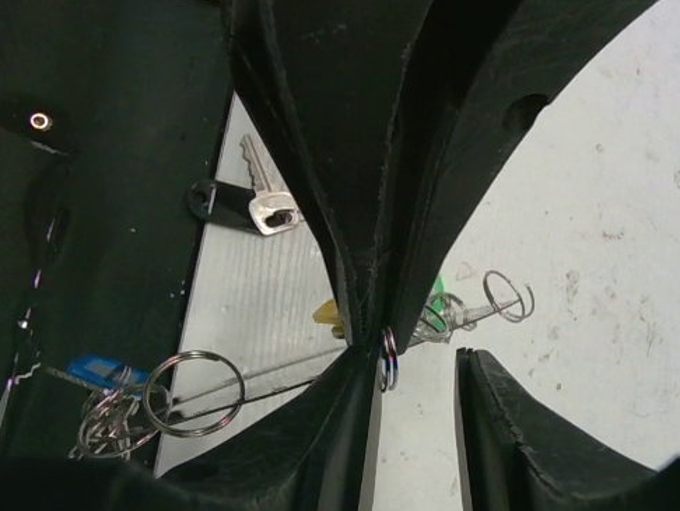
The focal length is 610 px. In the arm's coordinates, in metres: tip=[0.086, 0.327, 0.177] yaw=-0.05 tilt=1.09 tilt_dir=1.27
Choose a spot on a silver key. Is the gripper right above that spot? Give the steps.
Silver key: at (274, 214)
Where the gripper would land: (270, 375)
Offset right in the image ≈ -0.002 m
Offset up in the image ≈ 0.081 m
Image right, in the arm's axes = (cos(yaw), sin(yaw)) = (cos(-0.05), sin(-0.05)) = (0.999, -0.050)
Image up, in the arm's axes = (-sin(yaw), cos(yaw)) = (0.050, 0.999)
Move = offset right × image right + offset up × image up = -0.002 × (0.999, -0.050) + 0.081 × (0.050, 0.999) = (0.002, 0.081) m
New position = tip + move = (0.086, 0.327) + (0.002, 0.081) = (0.088, 0.408) m
Distance to move = √(0.002² + 0.081²) = 0.081 m
Lined up (within 0.02 m)? 0.081 ≥ 0.02, so no
